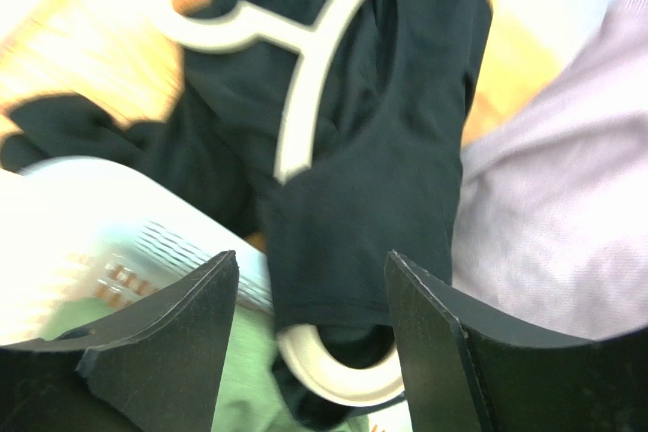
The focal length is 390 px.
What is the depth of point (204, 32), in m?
0.26
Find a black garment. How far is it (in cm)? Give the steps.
Pixel: (388, 81)
Opposite edges: (13, 120), (459, 189)
Span in the image = √((459 − 13)² + (189 − 120)²) = 451 px
Actual span ≈ 27.4 cm
Depth = focal length × actual span / span in the image = 390 × 27.4 / 451 = 23.7 cm
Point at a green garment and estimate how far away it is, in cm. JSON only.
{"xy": [252, 411], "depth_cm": 20.7}
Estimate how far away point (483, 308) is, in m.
0.09
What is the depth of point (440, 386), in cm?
8.5
